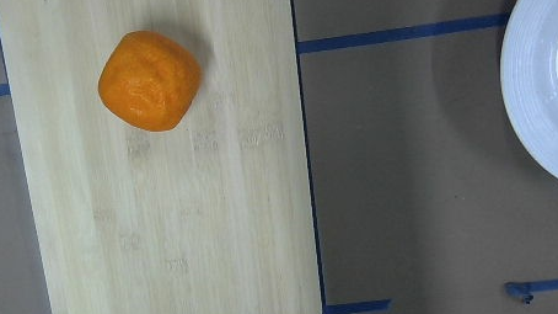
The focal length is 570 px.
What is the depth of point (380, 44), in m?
0.473
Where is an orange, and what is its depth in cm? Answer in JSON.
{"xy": [150, 78], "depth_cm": 40.3}
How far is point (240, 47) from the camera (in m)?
0.464
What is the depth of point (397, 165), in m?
0.490
